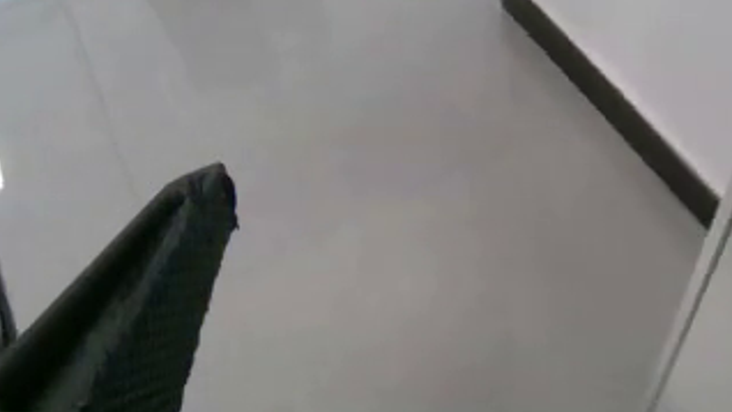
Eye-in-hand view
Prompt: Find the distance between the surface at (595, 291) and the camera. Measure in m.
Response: 0.939 m

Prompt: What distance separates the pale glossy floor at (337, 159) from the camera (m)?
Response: 1.155 m

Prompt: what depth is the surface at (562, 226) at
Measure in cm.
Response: 100.7 cm

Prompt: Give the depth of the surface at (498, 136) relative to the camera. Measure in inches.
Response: 44.2 in

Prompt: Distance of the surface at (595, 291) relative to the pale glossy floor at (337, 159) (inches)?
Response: 17.3 in

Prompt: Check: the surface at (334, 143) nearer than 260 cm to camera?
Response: yes

